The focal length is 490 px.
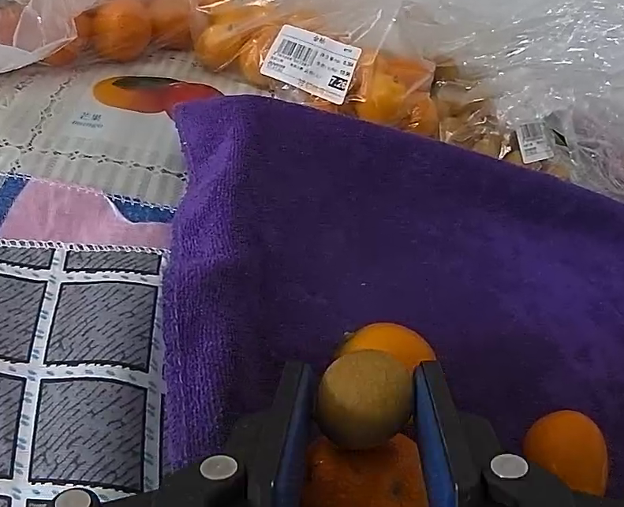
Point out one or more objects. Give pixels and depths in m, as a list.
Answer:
- dull brownish-green fruit [364,399]: 0.106 m

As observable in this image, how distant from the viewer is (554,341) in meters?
0.211

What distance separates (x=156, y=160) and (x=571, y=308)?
223 mm

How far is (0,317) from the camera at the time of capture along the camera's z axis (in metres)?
0.141

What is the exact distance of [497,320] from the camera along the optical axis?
209 mm

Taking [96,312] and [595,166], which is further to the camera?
[595,166]

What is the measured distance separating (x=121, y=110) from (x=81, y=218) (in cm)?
8.0

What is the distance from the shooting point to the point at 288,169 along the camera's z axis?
0.203 m

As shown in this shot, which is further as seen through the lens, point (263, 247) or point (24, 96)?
point (24, 96)

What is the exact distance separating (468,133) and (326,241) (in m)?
0.145

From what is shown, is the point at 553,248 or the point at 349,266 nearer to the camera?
the point at 349,266

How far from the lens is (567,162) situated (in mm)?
293

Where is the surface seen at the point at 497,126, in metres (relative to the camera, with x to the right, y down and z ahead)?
(0.117, -0.081, 0.285)

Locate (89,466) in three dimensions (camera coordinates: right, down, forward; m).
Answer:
(-0.064, 0.059, 0.116)

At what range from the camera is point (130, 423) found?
0.130 m

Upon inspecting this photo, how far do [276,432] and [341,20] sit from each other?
10.13 inches

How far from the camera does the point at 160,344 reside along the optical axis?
152 mm

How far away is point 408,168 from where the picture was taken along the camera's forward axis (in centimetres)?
23.1
